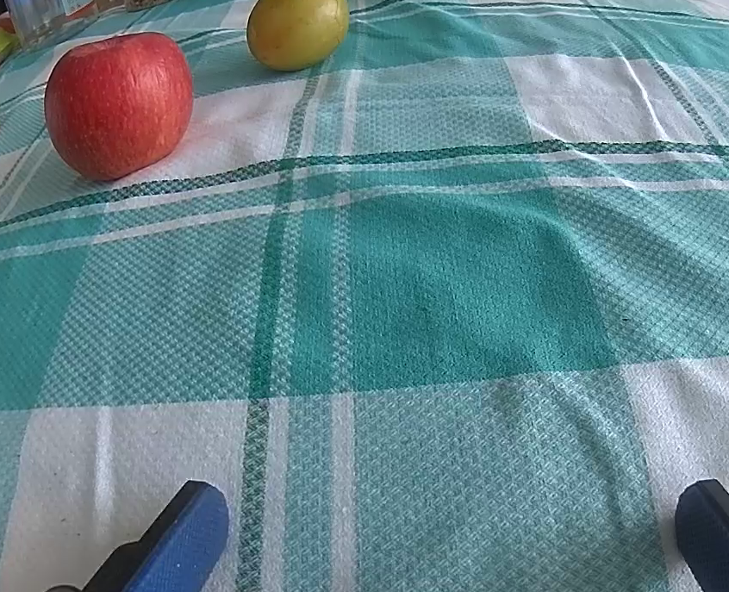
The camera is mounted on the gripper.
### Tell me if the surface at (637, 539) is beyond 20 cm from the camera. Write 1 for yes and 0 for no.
0

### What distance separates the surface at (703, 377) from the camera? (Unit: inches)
4.5 in.

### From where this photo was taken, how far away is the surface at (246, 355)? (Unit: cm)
14.1 cm.

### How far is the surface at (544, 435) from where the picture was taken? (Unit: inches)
4.5 in.

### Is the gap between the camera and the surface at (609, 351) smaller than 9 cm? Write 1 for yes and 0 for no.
0

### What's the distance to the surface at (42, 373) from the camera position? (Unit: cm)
14.9 cm.

